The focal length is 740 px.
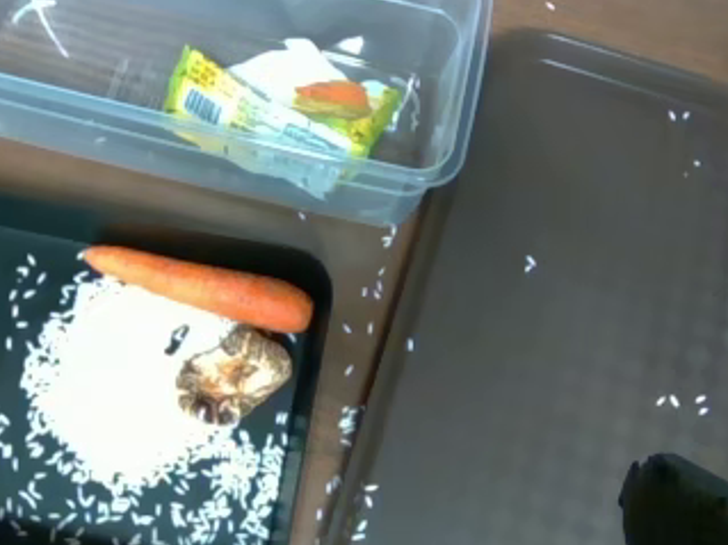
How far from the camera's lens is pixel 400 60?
1.555 feet

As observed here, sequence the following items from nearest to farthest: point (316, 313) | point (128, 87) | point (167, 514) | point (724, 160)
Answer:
point (167, 514)
point (316, 313)
point (128, 87)
point (724, 160)

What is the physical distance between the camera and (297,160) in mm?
367

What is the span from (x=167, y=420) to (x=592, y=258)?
0.269 metres

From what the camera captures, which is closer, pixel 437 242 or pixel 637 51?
pixel 437 242

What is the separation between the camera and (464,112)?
38.0 cm

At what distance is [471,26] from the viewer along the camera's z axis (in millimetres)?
401

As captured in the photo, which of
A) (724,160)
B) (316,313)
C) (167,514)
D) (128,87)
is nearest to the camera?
(167,514)

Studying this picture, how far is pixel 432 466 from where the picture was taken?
420mm

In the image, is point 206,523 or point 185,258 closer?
point 206,523

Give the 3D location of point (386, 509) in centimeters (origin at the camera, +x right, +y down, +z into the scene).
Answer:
(1.1, 12.8, 41.1)

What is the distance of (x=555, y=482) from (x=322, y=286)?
0.549 feet

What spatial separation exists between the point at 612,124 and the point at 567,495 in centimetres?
23.5

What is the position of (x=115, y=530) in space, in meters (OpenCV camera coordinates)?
(-0.133, 0.137, 0.389)

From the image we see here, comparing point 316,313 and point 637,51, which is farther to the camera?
point 637,51

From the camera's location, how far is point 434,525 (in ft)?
1.352

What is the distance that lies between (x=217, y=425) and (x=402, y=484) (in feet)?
0.347

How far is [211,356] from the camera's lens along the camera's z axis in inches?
15.99

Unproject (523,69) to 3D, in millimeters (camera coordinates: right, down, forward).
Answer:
(105, -135, 500)

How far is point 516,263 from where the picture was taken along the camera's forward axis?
46.0 cm

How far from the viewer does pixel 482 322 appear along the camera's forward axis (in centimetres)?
44.7

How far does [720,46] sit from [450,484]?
353mm

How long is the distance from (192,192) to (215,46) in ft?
0.343
